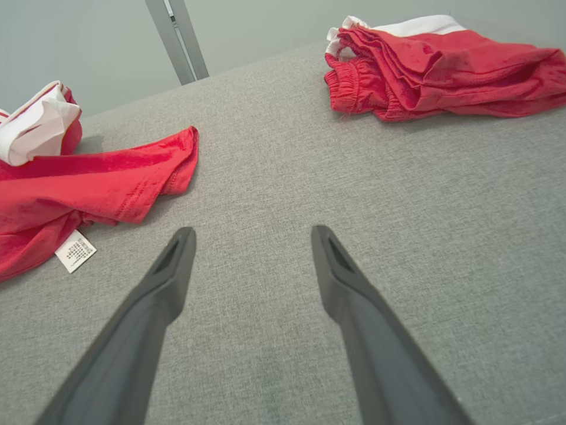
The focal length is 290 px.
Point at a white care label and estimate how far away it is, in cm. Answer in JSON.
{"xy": [76, 248], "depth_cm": 23.7}
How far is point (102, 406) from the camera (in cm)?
5.3
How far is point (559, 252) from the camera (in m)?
0.154
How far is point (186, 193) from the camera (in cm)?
24.9
